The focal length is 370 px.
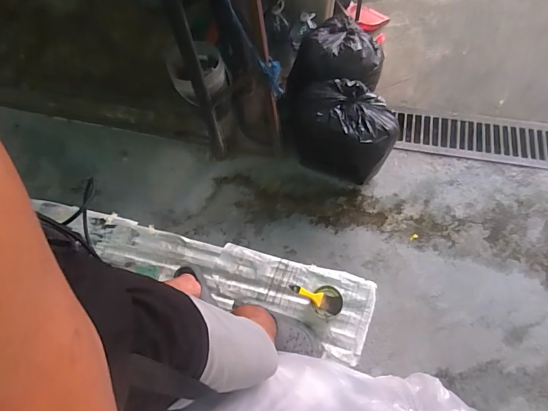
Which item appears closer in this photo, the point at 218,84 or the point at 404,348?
the point at 404,348

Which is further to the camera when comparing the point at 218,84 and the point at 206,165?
the point at 206,165

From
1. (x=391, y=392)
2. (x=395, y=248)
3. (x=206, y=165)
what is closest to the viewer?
(x=391, y=392)

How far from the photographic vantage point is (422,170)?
6.747 feet

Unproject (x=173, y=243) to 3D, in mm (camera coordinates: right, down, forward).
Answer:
(-356, 133, 1331)

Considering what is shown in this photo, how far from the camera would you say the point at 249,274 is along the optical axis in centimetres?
125.5

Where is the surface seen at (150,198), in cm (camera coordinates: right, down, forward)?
(-72.6, -4.2, 221.9)

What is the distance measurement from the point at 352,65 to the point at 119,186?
1499 mm

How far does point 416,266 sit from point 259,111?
1.267 m

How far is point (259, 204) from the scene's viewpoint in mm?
2091

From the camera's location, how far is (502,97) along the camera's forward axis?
2.186 m

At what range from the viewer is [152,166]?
229.0 centimetres

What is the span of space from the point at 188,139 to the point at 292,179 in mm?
708

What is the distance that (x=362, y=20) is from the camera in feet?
7.887

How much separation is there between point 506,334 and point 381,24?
2.022 m

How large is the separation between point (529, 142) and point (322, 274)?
167.9cm

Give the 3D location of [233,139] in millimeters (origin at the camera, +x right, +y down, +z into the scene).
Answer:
(-239, -396, 2235)

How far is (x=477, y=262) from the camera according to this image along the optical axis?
1.854 m

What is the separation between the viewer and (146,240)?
1.341 m

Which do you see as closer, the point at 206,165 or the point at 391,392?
the point at 391,392

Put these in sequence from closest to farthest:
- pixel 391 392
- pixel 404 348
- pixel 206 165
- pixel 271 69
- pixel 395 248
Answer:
pixel 391 392, pixel 271 69, pixel 404 348, pixel 395 248, pixel 206 165

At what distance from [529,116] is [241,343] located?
2.287 meters

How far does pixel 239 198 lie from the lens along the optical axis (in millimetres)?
2131
